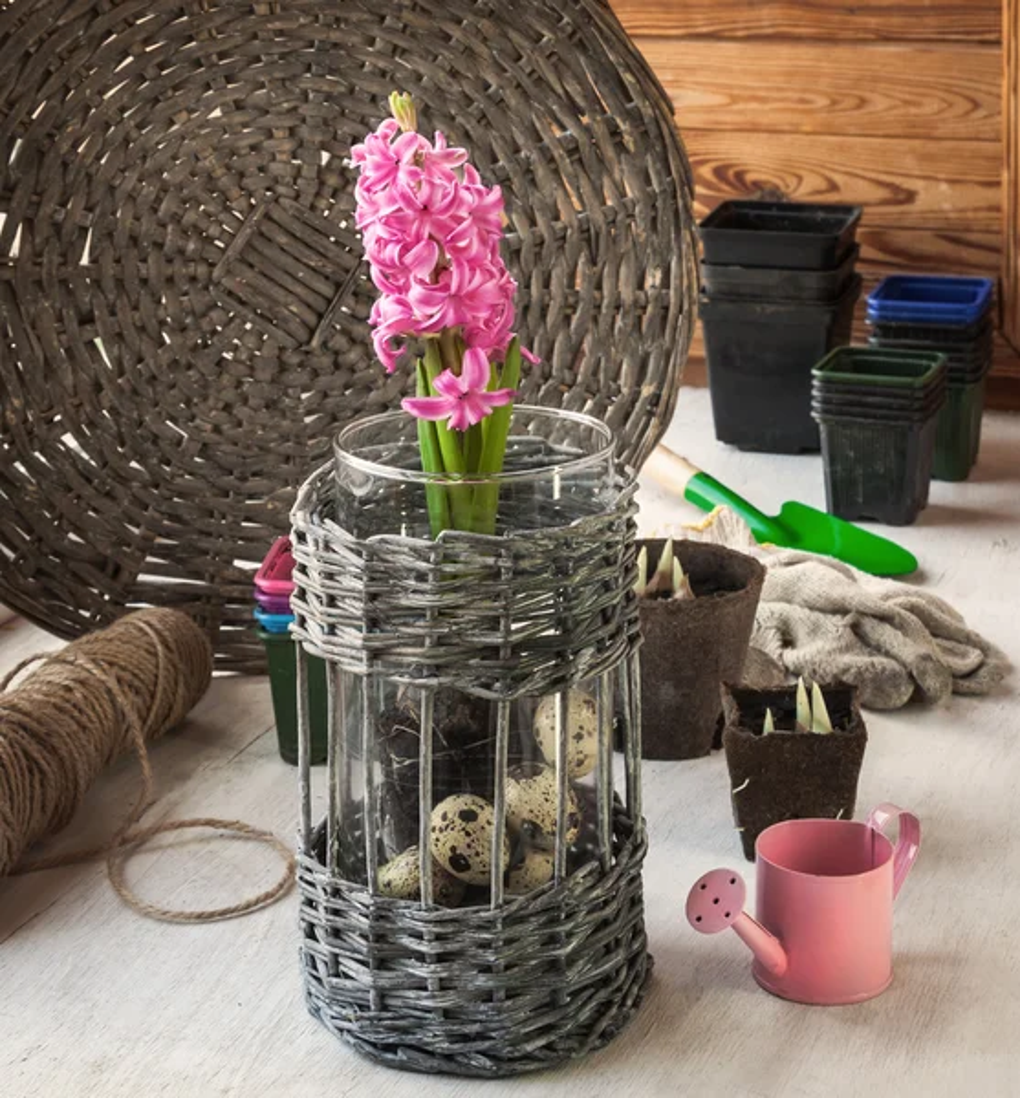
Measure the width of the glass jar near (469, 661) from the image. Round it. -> About 12 cm.
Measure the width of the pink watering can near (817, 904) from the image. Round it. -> About 7 cm.
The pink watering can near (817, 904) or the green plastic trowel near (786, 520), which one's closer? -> The pink watering can.
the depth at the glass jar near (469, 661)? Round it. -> About 95 cm.
